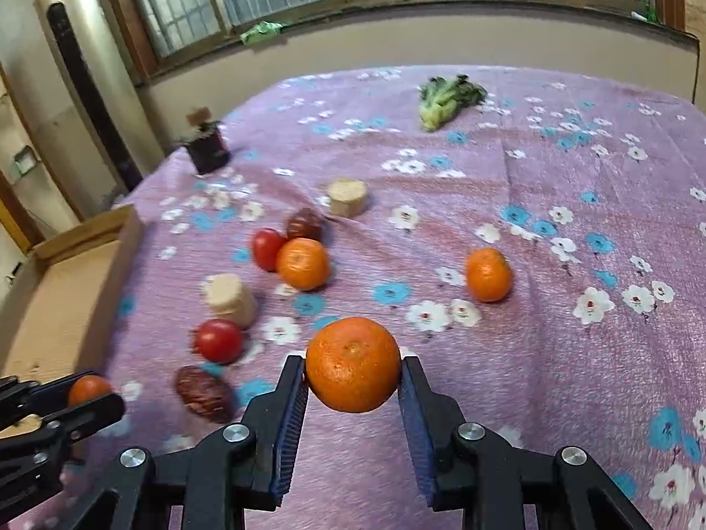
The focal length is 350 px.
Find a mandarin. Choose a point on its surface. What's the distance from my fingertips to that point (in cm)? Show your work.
Where the fingertips would meet: at (353, 373), depth: about 12.9 cm
Mandarin: at (352, 357), depth: about 10.9 cm
Forward = object depth - fingertip depth = 10.9 - 12.9 = -2.0 cm
Right of the fingertips: about 0.0 cm
Down from the fingertips: about -1.1 cm
Total distance = sqrt(forward^2 + right^2 + down^2) = sqrt((-2.0)^2 + 0.0^2 + (-1.1)^2) = 2.3 cm
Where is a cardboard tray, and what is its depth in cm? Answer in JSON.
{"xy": [50, 329], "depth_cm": 28.0}
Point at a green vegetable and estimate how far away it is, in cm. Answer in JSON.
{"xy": [444, 96], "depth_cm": 40.2}
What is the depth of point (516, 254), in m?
0.222
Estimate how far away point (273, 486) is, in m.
0.065
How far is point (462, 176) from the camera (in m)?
0.302
